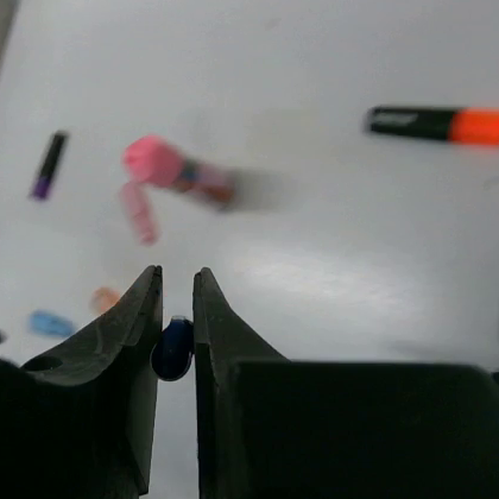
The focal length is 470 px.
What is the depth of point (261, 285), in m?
0.450
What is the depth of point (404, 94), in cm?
39.5
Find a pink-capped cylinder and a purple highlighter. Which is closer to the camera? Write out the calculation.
Pink-capped cylinder: pixel (153, 162), depth ≈ 39.0 cm
Purple highlighter: pixel (45, 178), depth ≈ 71.2 cm
Compare the depths: 39.0 < 71.2
Closer to the camera: pink-capped cylinder
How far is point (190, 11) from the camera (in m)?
0.581
